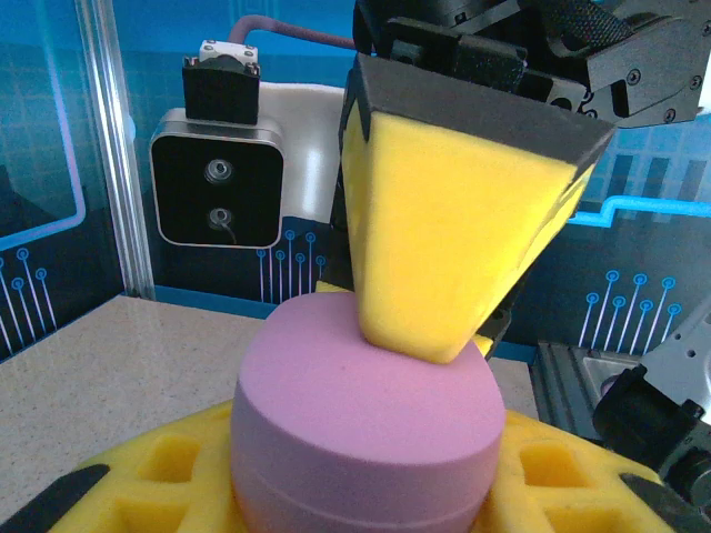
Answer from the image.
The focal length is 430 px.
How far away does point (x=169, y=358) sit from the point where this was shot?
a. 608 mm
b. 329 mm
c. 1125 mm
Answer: a
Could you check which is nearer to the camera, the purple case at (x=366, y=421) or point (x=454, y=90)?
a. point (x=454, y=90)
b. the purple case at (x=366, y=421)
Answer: b
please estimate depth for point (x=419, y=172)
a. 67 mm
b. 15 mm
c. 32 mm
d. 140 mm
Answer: a
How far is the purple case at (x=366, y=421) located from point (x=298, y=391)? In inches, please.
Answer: 0.4 in.
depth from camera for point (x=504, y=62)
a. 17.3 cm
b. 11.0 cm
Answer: b
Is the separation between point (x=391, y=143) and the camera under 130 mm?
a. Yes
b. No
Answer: a
